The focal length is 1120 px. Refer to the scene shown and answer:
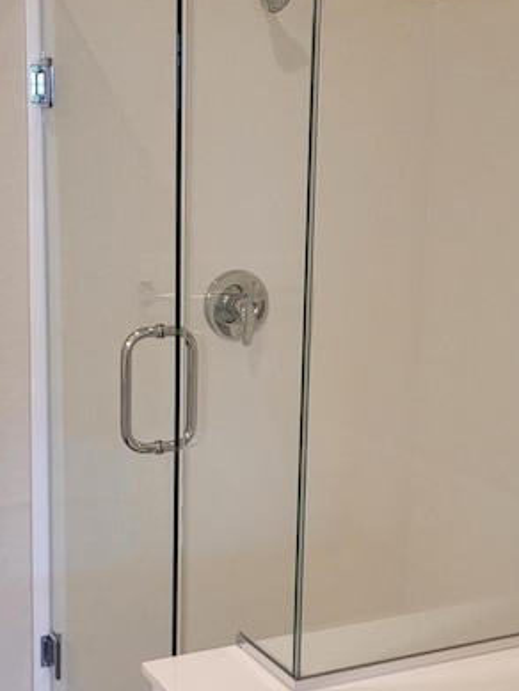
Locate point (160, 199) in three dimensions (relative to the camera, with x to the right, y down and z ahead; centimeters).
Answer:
(-17, -24, 191)

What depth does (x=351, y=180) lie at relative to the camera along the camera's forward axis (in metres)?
2.05

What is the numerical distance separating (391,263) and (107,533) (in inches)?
30.4

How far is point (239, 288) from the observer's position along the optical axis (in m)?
1.73

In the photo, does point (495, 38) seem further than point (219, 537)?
Yes

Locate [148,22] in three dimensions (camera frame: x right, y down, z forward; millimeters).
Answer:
(-186, -543, 1916)

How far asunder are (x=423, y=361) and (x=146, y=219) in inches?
26.9

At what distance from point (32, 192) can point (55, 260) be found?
144 millimetres

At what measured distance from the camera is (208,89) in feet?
5.90

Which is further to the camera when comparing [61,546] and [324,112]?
[61,546]

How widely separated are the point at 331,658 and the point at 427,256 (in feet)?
3.44

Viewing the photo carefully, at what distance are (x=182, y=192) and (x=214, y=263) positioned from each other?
0.15 metres

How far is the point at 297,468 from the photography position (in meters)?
1.57

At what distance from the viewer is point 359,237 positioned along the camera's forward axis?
215 centimetres

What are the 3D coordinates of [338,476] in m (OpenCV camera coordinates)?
(0.14, 0.23, 1.99)

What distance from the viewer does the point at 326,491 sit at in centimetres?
190

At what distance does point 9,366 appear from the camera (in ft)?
7.70

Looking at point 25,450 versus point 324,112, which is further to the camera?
point 25,450

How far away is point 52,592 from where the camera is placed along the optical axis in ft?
8.07

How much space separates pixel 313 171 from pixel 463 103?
764 millimetres

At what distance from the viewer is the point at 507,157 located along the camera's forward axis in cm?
212
